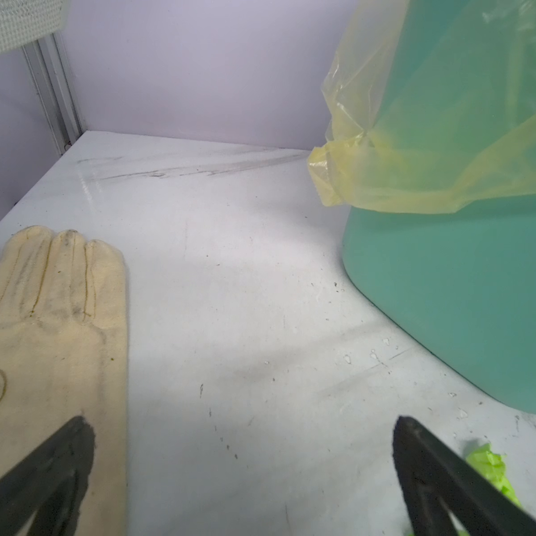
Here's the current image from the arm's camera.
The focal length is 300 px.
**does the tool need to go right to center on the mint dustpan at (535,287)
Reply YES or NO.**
YES

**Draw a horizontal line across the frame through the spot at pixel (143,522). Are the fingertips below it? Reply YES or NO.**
NO

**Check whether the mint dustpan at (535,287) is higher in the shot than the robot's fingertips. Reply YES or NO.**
YES

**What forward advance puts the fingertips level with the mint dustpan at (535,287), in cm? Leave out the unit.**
5.4

